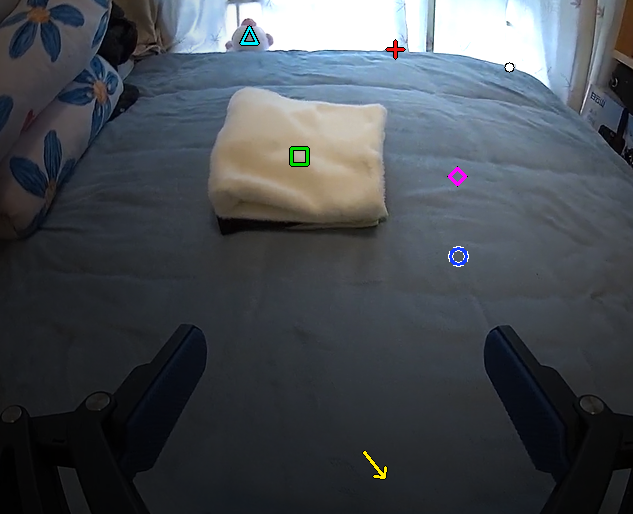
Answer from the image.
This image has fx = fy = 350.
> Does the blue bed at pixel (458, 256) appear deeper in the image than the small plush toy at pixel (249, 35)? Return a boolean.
false
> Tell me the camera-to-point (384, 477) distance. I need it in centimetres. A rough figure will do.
approximately 30 centimeters
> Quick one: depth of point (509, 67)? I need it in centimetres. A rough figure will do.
approximately 111 centimeters
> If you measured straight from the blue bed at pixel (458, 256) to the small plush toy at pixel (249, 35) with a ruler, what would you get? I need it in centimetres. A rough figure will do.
approximately 119 centimeters
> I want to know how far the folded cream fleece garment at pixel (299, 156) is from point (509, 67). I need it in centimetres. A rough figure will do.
approximately 114 centimeters
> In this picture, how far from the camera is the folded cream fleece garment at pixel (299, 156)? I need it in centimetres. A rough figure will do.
approximately 54 centimeters
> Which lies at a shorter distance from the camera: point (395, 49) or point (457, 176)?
point (457, 176)
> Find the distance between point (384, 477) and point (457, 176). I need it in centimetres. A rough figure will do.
approximately 55 centimeters
